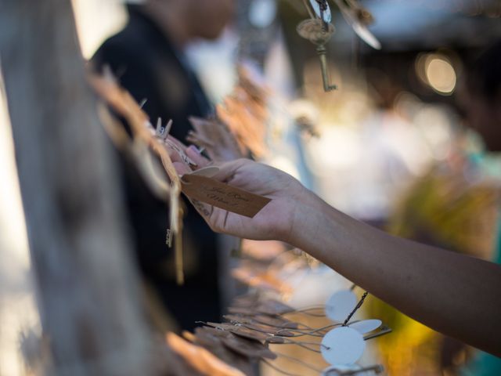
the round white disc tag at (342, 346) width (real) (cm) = 4.4
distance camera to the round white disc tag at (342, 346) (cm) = 80.6
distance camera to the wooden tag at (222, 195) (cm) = 77.4
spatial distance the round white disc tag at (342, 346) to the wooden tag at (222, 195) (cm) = 19.2
